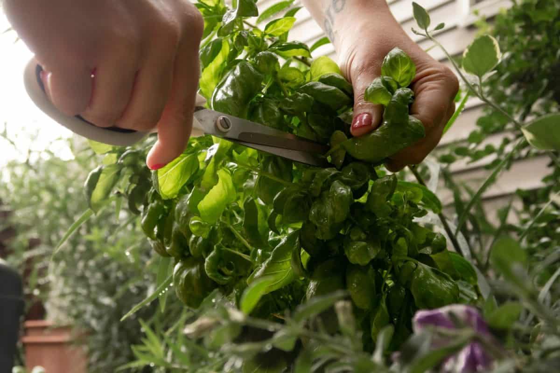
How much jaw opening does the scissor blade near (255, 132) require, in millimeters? 12 mm wide.
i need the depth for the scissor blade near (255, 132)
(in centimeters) Somewhere near 48.8 cm.
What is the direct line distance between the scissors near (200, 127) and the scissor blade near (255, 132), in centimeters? 3.6 cm
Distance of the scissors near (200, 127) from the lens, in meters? 0.499 m from the camera.
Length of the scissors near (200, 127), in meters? It measures roughly 0.189 m.
